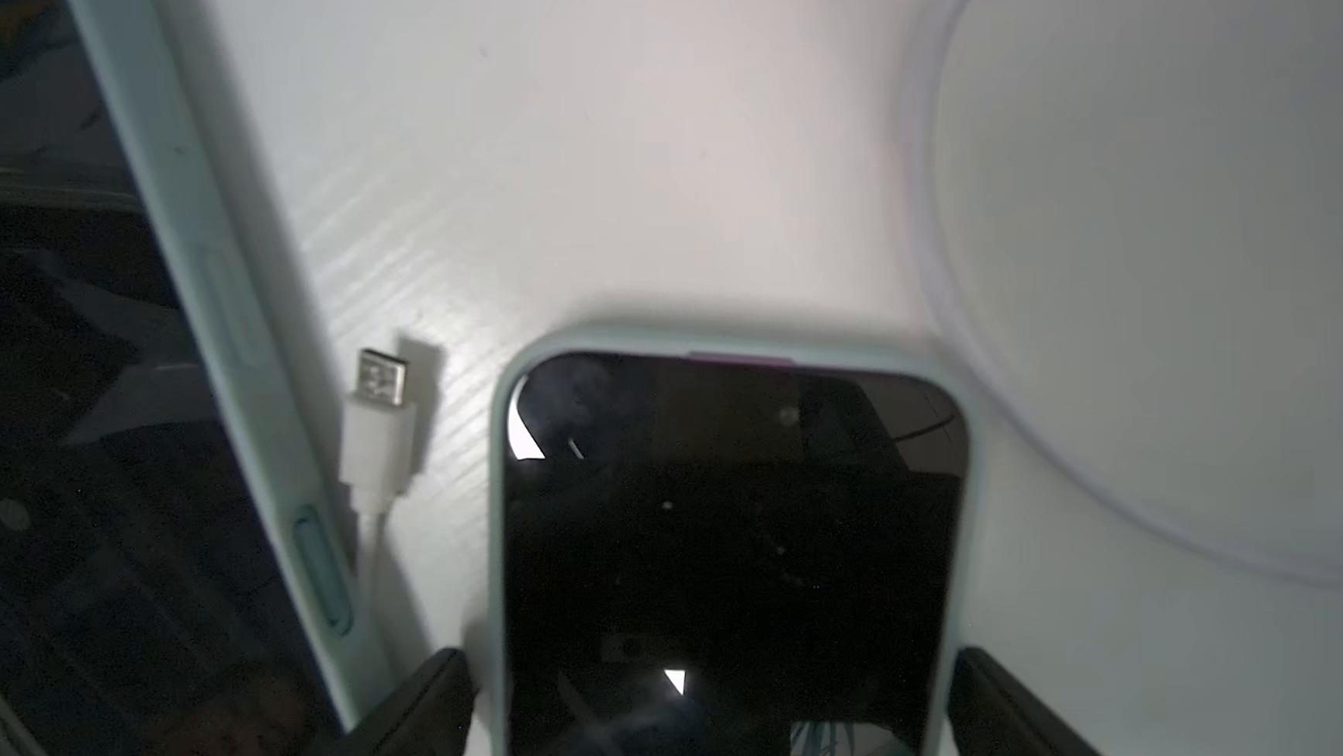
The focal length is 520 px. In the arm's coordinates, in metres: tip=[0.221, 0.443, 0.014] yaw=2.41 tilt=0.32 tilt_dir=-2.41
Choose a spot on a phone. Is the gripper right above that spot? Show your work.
Phone: at (732, 505)
Going straight down, the gripper lands at: (710, 675)
Offset right in the image ≈ 0.002 m
Offset up in the image ≈ 0.033 m
Image right, in the arm's axes = (cos(yaw), sin(yaw)) = (cos(2.41), sin(2.41)) = (-0.744, 0.668)
Image up, in the arm's axes = (-sin(yaw), cos(yaw)) = (-0.668, -0.744)
Move = offset right × image right + offset up × image up = 0.002 × (-0.744, 0.668) + 0.033 × (-0.668, -0.744) = (-0.024, -0.023) m
Goal = tip + move = (0.221, 0.443) + (-0.024, -0.023) = (0.197, 0.420) m
Distance to move = √((-0.024)² + (-0.023)²) = 0.033 m
Lined up (within 0.02 m)? 0.033 ≥ 0.02, so no
